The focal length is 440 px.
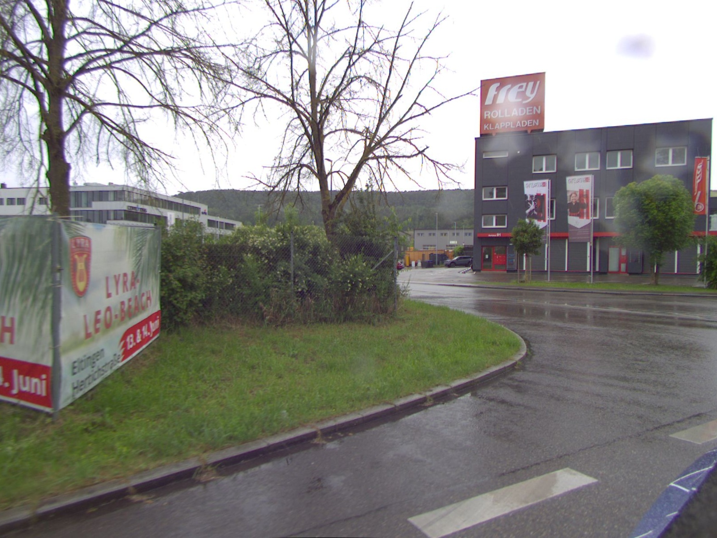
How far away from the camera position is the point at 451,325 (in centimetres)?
1070

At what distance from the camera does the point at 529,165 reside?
134 feet

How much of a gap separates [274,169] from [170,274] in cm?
470

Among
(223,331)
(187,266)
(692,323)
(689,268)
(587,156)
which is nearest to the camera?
(187,266)

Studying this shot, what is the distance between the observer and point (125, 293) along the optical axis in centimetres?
558

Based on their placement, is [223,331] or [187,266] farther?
[223,331]

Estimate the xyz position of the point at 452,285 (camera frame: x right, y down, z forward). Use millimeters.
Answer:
(5656, 937, 27452)

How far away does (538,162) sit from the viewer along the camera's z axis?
43.0 metres

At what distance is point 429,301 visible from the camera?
54.9 feet

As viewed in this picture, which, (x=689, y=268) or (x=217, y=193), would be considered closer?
(x=217, y=193)

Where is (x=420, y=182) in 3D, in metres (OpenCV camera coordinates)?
(1.92, -2.60, 14.13)

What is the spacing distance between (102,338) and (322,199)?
837cm

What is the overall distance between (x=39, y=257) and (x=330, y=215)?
906 centimetres

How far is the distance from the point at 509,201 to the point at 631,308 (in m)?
27.1

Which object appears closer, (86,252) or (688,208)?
(86,252)

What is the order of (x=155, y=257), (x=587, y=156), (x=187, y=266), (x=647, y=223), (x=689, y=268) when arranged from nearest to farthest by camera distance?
(x=155, y=257) → (x=187, y=266) → (x=647, y=223) → (x=689, y=268) → (x=587, y=156)

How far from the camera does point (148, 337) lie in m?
6.60

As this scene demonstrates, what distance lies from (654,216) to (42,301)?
2933 centimetres

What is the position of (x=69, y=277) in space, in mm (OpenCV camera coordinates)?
(-2729, 75, 4021)

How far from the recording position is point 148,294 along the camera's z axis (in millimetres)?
6621

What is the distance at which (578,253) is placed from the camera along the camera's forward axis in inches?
1554

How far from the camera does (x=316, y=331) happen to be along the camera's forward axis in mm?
8695

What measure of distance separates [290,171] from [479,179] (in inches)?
1238
